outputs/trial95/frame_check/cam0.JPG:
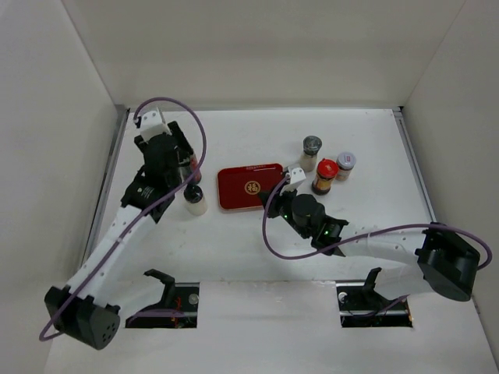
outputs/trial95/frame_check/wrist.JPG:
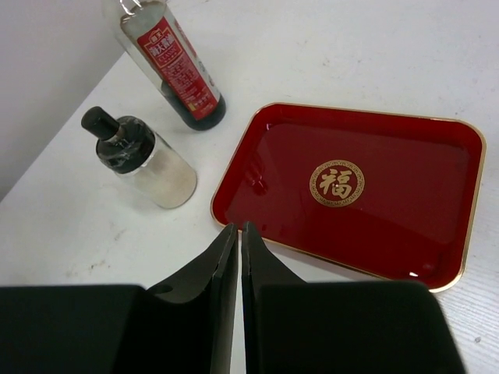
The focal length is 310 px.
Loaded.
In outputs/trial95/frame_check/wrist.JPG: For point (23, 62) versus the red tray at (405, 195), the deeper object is point (23, 62).
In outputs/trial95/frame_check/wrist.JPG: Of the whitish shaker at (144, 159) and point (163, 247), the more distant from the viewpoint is point (163, 247).
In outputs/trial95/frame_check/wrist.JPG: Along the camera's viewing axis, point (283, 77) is forty-two centimetres out.
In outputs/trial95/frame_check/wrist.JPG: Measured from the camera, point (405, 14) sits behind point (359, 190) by nine centimetres.
